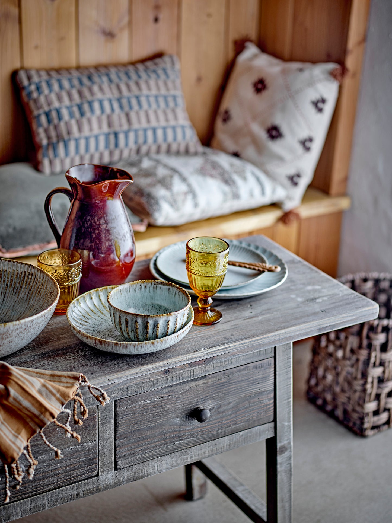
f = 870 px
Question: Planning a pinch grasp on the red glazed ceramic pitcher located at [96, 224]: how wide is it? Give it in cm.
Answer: 15.3 centimeters

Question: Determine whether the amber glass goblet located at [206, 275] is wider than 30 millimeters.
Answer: Yes

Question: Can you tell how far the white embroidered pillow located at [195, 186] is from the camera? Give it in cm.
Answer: 251.9 centimeters

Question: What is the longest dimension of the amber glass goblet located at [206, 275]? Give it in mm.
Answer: 168 millimeters

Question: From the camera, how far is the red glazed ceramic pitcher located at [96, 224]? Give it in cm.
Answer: 169.8 centimeters

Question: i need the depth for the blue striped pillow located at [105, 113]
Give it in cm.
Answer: 263.3 centimeters

